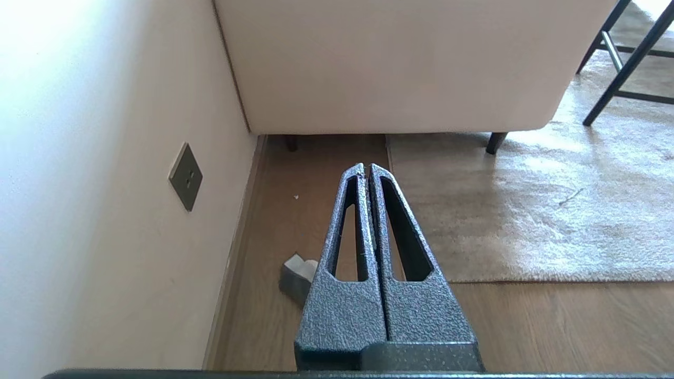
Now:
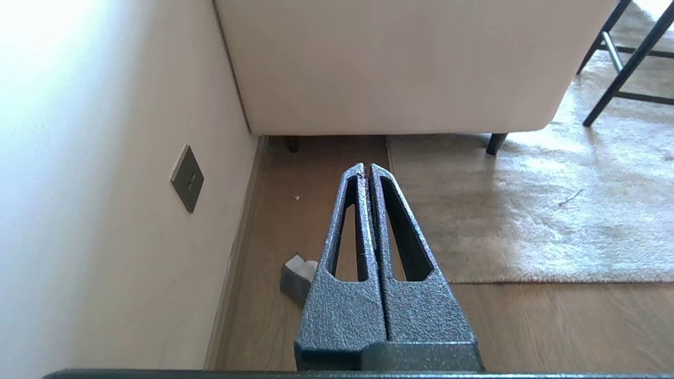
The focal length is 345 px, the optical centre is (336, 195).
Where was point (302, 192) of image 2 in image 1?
[301, 191]
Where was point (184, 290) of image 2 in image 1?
[182, 289]
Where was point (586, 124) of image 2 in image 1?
[586, 123]
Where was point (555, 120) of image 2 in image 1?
[555, 119]
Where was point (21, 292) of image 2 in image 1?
[16, 289]
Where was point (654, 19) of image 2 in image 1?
[653, 19]
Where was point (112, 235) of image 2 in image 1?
[109, 232]
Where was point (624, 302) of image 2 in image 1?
[625, 301]
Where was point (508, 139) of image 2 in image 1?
[508, 138]
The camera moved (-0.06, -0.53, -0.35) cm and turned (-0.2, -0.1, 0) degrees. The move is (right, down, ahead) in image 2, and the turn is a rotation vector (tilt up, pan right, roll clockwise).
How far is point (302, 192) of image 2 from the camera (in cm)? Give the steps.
Match in image 1: (301, 191)
Lens distortion: small
Corrected for the turn = (301, 191) rotated by (0.2, 0.1, 0) degrees = (302, 190)
Shift in y = 190 - 192 = -2 px, too small to triangulate
Depth by eye ≈ 102.6 cm
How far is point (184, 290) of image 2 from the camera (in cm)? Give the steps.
Match in image 1: (182, 289)
Lens distortion: small
Corrected for the turn = (182, 289) rotated by (0.2, 0.1, 0) degrees = (183, 288)
Shift in y = 288 - 290 = -2 px, too small to triangulate
Depth by eye ≈ 56.8 cm
